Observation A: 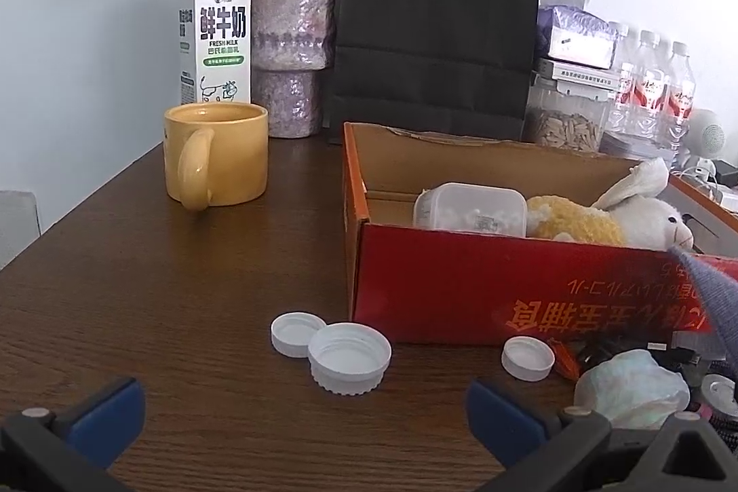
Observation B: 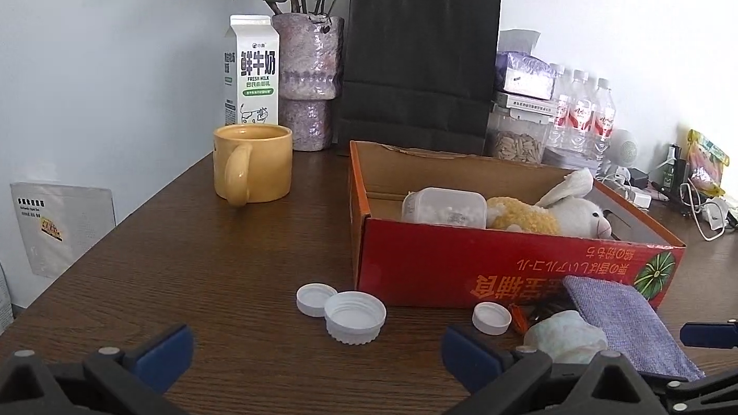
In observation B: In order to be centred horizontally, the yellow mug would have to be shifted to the right.
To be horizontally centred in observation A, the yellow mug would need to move right.
